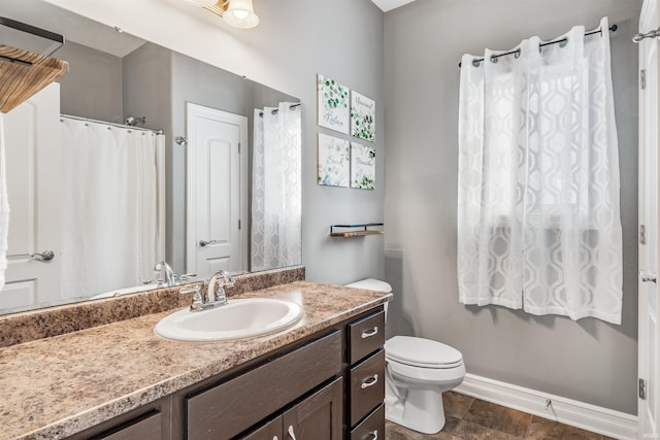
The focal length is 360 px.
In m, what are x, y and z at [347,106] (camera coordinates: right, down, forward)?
(0.11, -0.73, 2.31)

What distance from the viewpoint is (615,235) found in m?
1.87

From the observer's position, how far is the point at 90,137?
1.12 metres

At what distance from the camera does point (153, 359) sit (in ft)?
2.74

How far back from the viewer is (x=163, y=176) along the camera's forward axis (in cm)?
130

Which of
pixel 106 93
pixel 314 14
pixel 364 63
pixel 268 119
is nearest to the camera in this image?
pixel 106 93

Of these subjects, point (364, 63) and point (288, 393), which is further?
point (364, 63)

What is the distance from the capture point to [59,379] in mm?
731

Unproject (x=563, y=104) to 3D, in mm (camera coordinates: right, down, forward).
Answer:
(1292, -639, 1989)

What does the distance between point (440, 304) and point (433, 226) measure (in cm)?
55

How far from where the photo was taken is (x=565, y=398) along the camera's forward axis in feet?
6.86

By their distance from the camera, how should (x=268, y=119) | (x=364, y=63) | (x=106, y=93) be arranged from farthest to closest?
1. (x=364, y=63)
2. (x=268, y=119)
3. (x=106, y=93)

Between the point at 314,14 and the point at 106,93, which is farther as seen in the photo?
the point at 314,14

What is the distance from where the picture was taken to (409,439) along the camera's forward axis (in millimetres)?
1927

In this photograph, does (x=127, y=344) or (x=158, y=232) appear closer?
(x=127, y=344)

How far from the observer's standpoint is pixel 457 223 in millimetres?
2389

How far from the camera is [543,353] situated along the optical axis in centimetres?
216

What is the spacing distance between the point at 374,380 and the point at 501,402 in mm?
1332

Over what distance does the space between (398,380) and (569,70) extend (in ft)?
6.38

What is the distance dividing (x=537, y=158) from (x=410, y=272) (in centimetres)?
112

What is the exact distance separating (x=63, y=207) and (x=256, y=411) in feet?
2.64

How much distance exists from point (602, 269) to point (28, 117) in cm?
250

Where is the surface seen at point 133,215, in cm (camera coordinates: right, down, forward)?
(-67, -1, 122)
